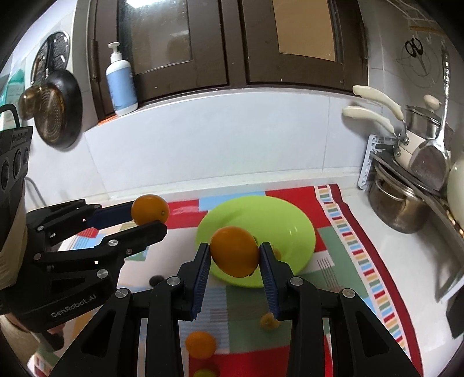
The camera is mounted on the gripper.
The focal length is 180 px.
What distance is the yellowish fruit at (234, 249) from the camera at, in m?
0.110 m or so.
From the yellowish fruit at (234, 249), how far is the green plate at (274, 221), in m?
Around 0.256 m.
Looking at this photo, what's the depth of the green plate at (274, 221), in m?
That's 0.352 m.
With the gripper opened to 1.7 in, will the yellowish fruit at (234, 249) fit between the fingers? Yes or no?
Yes
